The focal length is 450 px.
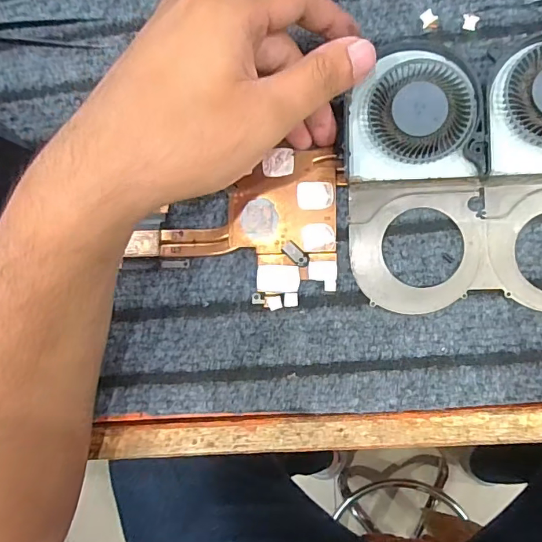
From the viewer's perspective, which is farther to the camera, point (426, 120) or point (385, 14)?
point (385, 14)

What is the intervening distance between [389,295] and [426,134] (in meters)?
0.085

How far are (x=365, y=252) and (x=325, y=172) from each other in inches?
1.94

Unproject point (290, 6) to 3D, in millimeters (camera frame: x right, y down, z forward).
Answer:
(10, -114, 197)

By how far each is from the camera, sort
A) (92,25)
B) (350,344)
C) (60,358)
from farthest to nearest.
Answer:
(92,25)
(350,344)
(60,358)

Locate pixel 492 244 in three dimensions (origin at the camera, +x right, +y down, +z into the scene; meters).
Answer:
(0.116, -0.014, 0.219)

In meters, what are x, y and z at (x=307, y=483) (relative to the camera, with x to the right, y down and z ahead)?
(0.088, 0.460, 0.989)

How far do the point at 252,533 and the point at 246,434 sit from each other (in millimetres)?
281

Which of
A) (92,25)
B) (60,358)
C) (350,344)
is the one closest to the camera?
(60,358)

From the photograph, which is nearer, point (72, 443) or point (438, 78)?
point (438, 78)

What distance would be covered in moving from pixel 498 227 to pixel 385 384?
0.331ft

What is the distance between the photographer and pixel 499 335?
0.216 meters

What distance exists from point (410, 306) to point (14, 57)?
0.293 m

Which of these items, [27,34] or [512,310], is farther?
[27,34]

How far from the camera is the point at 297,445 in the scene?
0.243m

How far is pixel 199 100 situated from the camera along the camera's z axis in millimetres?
174

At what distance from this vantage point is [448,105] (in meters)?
0.215

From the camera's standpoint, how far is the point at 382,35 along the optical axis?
253 millimetres

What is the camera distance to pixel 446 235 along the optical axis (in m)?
0.229

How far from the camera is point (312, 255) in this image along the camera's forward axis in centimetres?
24.6

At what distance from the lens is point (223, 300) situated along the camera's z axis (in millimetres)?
260

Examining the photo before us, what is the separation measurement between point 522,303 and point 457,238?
4.7 centimetres

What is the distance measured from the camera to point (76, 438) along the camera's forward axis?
9.77 inches
